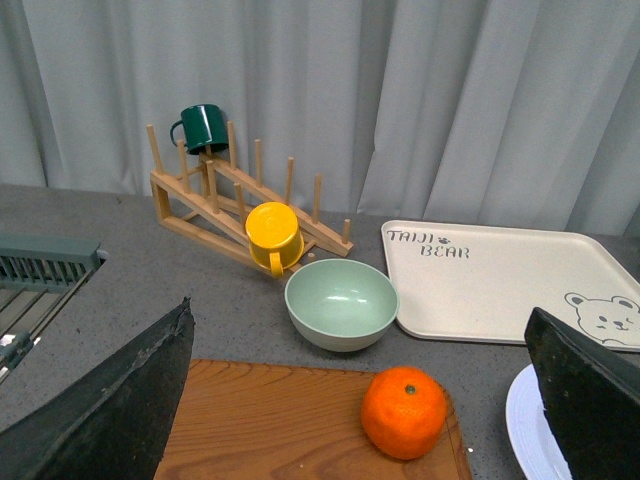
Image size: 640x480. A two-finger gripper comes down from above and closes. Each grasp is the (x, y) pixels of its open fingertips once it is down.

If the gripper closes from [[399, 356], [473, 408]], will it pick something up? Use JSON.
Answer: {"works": false, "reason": "misses"}

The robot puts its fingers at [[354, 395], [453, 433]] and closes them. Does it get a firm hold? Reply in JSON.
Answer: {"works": true}

